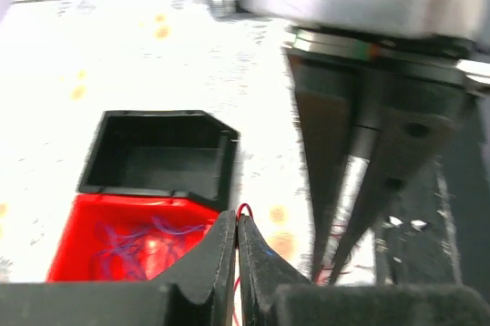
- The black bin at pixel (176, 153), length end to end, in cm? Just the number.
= 17.8
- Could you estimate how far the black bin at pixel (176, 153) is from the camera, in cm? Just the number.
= 51.9
